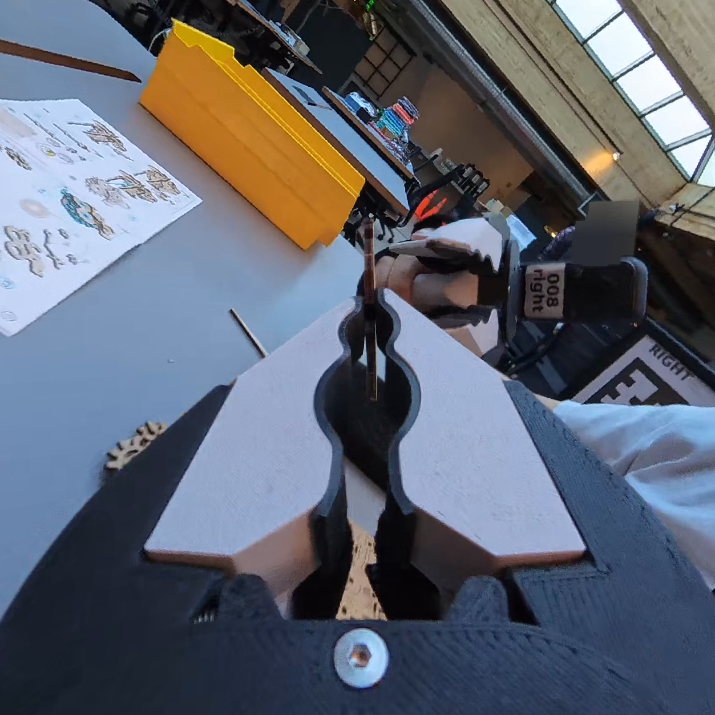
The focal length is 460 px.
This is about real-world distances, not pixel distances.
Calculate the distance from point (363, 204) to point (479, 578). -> I get 217.4 cm.
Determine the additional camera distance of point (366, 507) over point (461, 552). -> Roughly 27.7 cm farther from the camera.
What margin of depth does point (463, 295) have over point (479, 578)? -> 24.6 cm, approximately.
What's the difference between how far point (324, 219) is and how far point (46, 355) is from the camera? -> 35.3 cm more distance.
